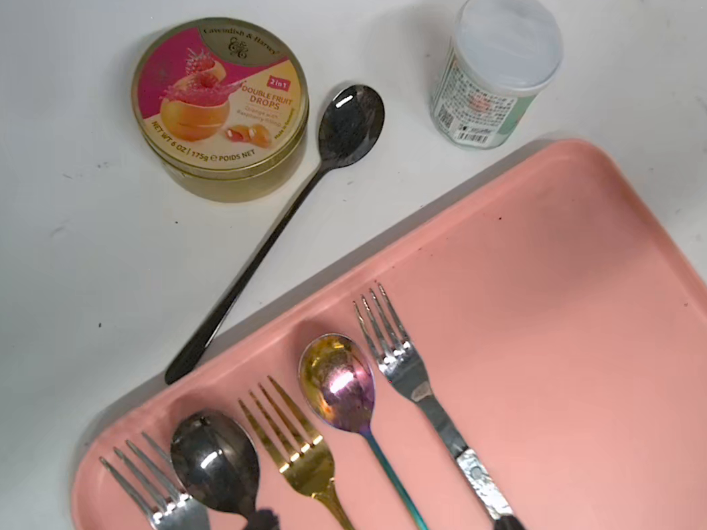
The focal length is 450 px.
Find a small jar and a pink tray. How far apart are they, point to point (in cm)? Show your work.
Small jar: pixel (507, 41), depth ≈ 26.3 cm
Pink tray: pixel (654, 462), depth ≈ 28.0 cm
Gap across the image ≈ 25.5 cm
Depth gap = 28.0 - 26.3 = 1.7 cm
Total distance = √(gap across the image² + depth gap²) = √(25.5² + 1.7²) = 25.6 cm
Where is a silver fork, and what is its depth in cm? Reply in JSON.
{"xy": [395, 353], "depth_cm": 27.1}
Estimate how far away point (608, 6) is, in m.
0.382
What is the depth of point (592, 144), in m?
0.325
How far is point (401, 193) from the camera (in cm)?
30.5
